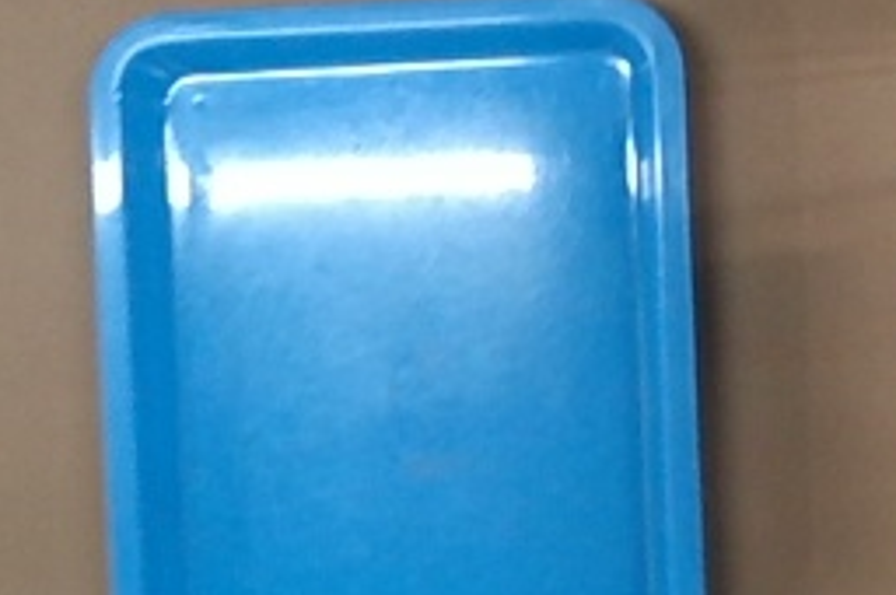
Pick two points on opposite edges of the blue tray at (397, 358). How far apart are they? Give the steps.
Real span ≈ 26.3 cm
Opposite edges: (106, 395), (693, 372)
Apparent span = √((693 - 106)² + (395 - 372)²) = 587 px
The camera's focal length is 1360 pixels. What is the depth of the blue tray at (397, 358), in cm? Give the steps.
Distance = focal length × real span / apparent span = 1360 × 26.3 / 587 = 60.9 cm
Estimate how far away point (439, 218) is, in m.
0.61
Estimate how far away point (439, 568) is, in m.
0.62
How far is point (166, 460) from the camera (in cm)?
62.1
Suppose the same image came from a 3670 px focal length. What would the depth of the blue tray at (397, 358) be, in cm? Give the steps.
Distance = focal length × real span / apparent span = 3670 × 26.3 / 587 = 164.4 cm
